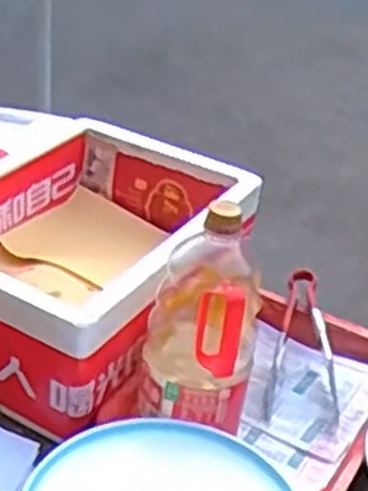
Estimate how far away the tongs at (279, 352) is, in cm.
105.5
